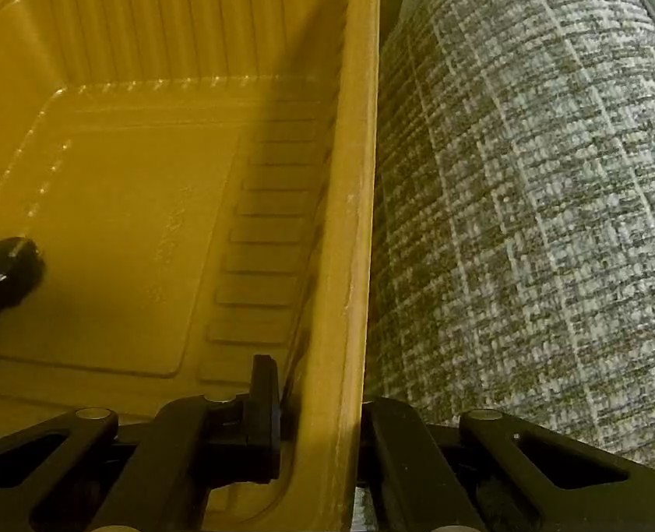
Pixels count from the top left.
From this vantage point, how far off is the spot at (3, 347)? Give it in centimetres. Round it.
19 centimetres
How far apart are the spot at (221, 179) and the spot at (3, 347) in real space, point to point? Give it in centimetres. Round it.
11 centimetres
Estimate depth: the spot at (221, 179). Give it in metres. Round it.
0.24 metres
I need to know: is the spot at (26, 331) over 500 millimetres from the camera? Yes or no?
no
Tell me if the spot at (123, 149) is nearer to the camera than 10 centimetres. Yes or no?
no
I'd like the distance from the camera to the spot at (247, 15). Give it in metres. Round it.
0.26 metres
